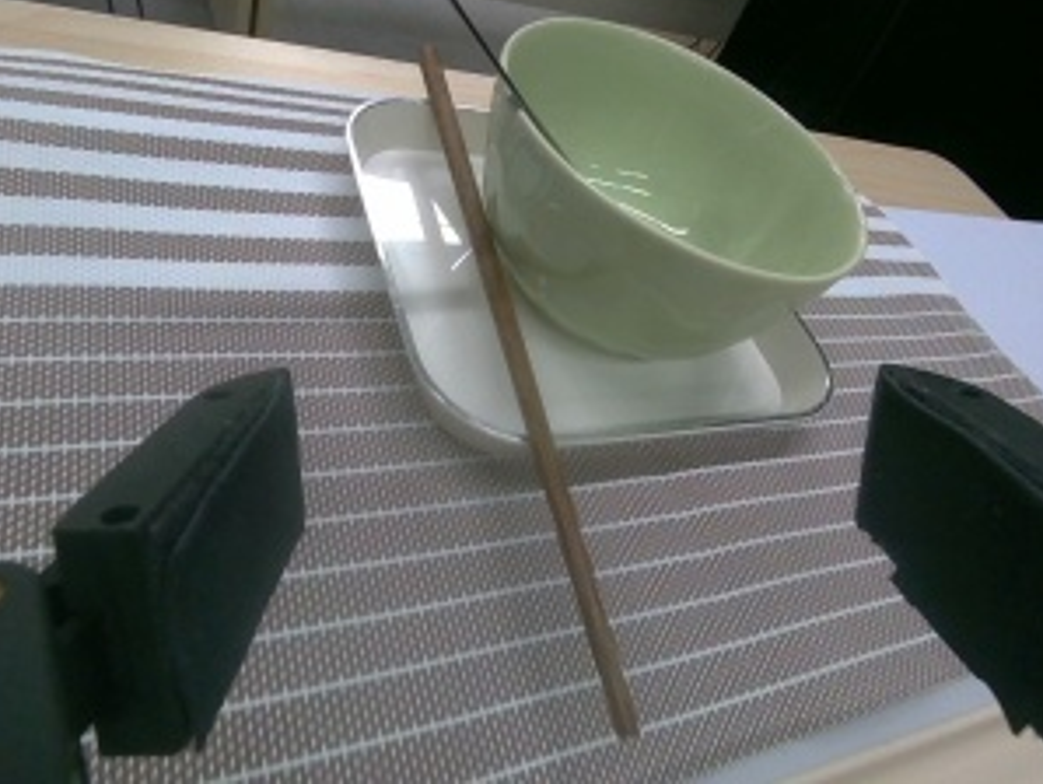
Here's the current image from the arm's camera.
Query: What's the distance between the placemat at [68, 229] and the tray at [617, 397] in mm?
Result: 166 mm
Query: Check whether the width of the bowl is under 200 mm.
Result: yes
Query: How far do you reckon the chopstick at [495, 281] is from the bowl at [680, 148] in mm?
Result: 102 mm
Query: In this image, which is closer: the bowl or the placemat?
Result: the placemat
